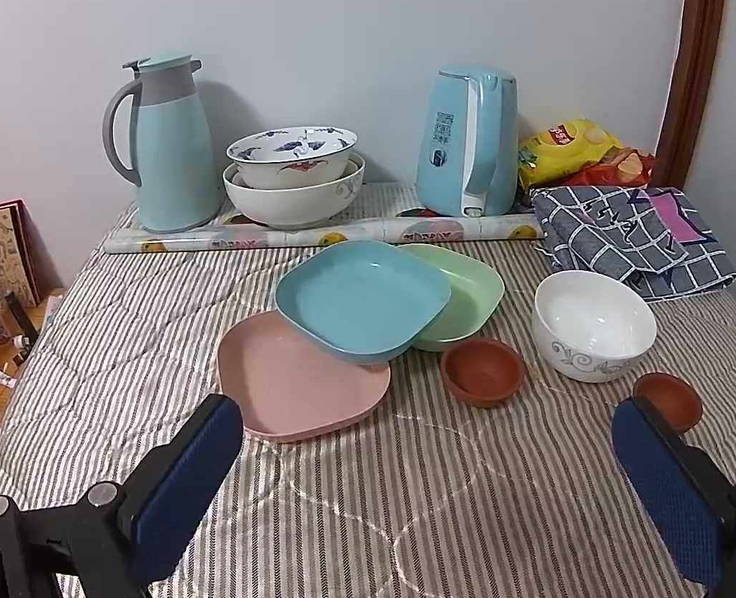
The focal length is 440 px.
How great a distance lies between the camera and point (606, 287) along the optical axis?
404 millimetres

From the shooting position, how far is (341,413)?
36.0cm

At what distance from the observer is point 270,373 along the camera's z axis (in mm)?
394

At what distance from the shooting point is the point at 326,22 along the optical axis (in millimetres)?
559

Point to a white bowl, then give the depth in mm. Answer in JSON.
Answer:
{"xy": [595, 323], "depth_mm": 407}

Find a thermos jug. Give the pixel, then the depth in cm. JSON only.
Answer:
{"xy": [170, 147], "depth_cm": 52.4}

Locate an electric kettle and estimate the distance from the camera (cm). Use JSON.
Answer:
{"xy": [469, 143], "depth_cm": 52.4}

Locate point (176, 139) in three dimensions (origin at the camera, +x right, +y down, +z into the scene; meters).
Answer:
(-0.261, -0.205, 0.524)

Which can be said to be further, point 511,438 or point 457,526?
point 511,438

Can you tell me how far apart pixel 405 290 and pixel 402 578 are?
0.849ft

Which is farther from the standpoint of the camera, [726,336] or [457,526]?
[726,336]

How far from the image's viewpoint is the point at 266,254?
0.546m

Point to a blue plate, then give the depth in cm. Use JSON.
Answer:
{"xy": [364, 298], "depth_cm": 42.0}

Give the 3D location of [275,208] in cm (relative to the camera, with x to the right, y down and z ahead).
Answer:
(-11.5, -10.8, 52.5)

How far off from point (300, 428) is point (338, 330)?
0.305 ft

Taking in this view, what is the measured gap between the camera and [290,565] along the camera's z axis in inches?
10.31

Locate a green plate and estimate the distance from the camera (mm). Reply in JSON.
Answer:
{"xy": [472, 287], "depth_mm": 477}

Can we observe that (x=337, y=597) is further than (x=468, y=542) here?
No

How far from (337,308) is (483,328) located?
14.8 cm

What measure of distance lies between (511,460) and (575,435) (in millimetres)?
64

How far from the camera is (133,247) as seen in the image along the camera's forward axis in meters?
0.544

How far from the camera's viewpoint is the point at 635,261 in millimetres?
454

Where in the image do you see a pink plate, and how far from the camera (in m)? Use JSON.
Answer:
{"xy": [299, 388], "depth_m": 0.381}
